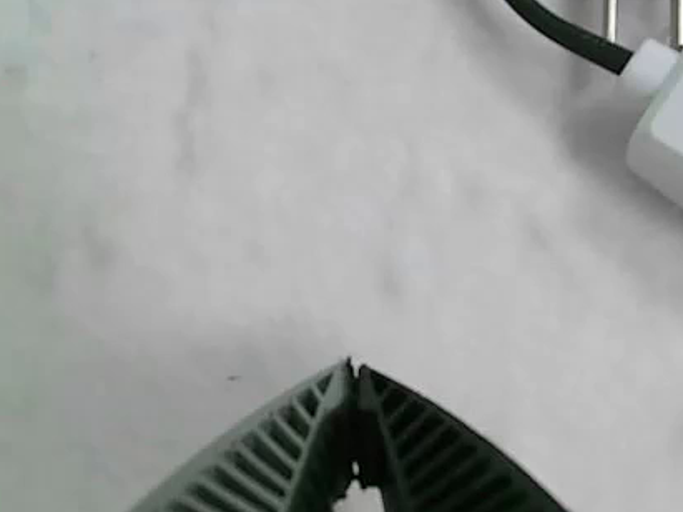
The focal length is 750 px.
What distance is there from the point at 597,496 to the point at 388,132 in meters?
0.07

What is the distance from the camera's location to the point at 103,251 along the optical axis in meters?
0.14

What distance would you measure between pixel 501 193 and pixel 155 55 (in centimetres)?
6.8

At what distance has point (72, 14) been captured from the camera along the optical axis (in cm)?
14.4

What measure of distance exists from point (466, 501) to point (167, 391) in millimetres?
63

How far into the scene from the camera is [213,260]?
0.14m

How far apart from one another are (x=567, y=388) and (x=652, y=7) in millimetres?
67

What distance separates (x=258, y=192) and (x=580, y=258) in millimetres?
57

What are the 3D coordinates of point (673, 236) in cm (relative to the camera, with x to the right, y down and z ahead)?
(5.6, -0.3, 12.4)

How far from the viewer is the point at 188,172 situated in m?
0.14

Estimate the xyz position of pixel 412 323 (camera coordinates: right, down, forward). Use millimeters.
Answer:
(12, 12, 129)

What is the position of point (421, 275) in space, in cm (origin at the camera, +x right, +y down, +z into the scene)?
(1.4, 0.3, 13.0)

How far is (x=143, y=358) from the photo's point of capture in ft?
0.45

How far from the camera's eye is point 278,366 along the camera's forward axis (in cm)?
13.3

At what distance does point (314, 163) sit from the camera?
5.30 inches

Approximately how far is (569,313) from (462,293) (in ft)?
0.06

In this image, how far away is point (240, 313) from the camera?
0.14 meters

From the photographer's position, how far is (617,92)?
0.12 meters
